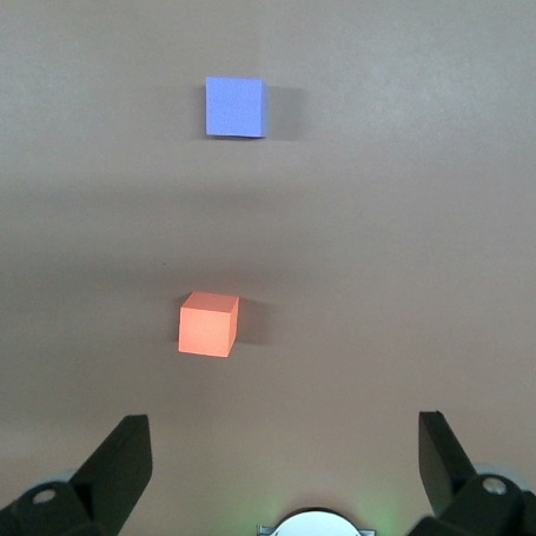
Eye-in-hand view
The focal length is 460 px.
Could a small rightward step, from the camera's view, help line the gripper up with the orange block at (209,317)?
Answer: no
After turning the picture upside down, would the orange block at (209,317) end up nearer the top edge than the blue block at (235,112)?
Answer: yes
